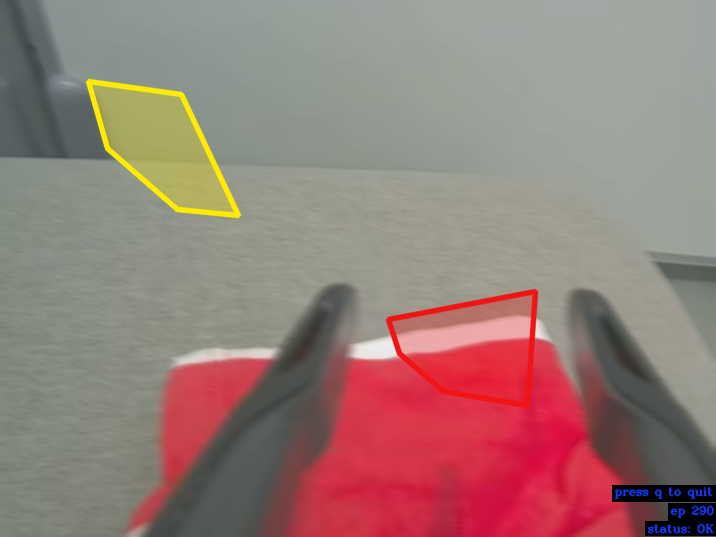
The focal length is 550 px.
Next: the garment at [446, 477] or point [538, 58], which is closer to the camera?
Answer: the garment at [446, 477]
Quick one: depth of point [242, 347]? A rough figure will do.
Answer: ~230 mm
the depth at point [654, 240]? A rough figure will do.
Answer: ~691 mm
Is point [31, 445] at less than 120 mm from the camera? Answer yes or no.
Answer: no
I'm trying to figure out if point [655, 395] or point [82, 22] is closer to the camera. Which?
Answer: point [655, 395]
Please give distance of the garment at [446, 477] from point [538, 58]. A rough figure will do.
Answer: ~467 mm
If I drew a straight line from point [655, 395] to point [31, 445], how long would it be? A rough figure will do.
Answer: ~199 mm
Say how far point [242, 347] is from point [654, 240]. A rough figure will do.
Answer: ~652 mm
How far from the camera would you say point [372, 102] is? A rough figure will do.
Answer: ~562 mm
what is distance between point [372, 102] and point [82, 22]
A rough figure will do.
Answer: ~257 mm
